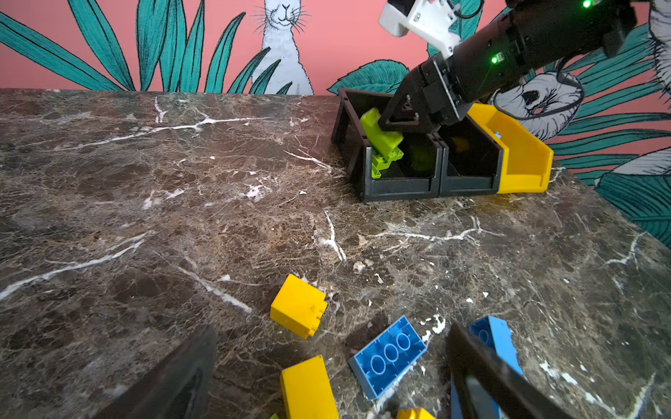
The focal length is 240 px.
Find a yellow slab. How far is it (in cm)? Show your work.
Position in the image: (308, 388)
Opposite edges: (283, 398), (330, 386)
Size in the image = √((330 − 283)² + (398 − 386)²) = 49 px
Actual size ≈ 3.4 cm
Distance = focal length × actual size ÷ size in the image = 240 × 3.4 ÷ 49 = 16.7 cm
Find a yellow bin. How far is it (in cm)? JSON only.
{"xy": [522, 163], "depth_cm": 44.6}
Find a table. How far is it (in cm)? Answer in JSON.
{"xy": [182, 182], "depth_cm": 29.8}
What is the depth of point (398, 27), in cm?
25.4
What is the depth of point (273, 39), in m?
0.449
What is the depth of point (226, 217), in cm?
28.0
